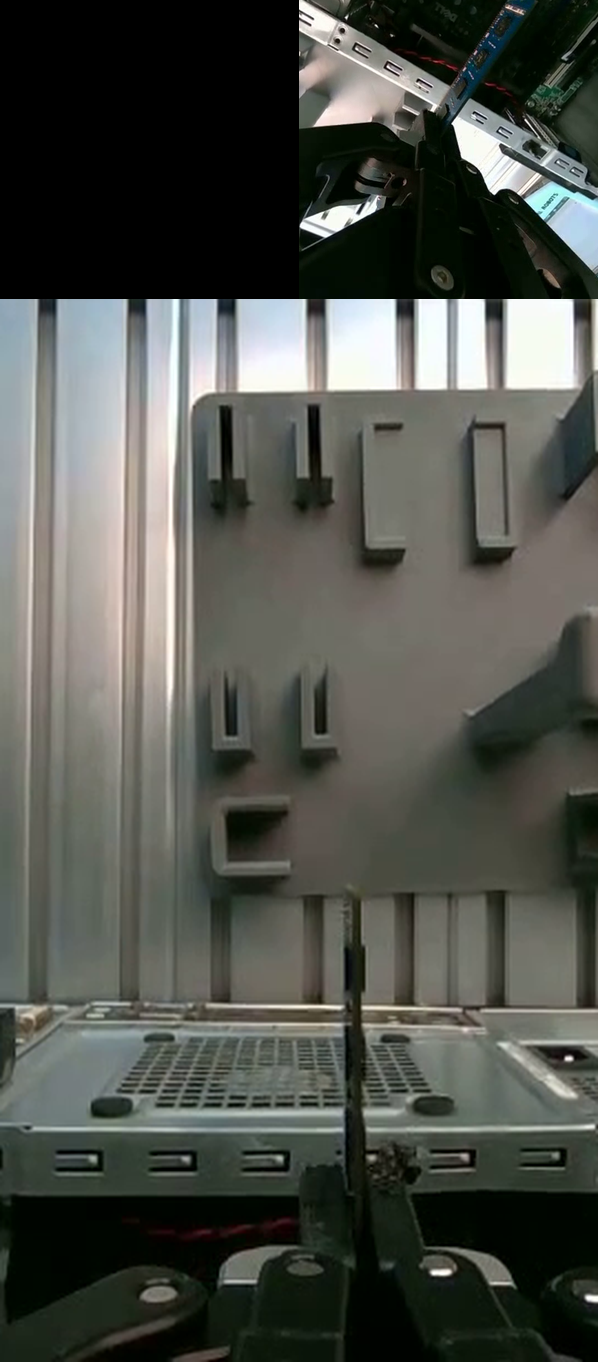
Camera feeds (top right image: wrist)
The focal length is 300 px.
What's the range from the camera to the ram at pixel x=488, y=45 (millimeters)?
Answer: Roughly 143 millimeters
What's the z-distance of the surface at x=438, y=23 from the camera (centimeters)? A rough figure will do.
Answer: Roughly 32 centimeters
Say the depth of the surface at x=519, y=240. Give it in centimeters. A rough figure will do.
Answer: Roughly 9 centimeters
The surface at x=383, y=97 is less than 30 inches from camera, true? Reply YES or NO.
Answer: YES
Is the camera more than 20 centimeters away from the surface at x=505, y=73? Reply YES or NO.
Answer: YES
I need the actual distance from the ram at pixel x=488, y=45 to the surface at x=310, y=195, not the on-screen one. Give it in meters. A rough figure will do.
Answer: Roughly 0.11 meters
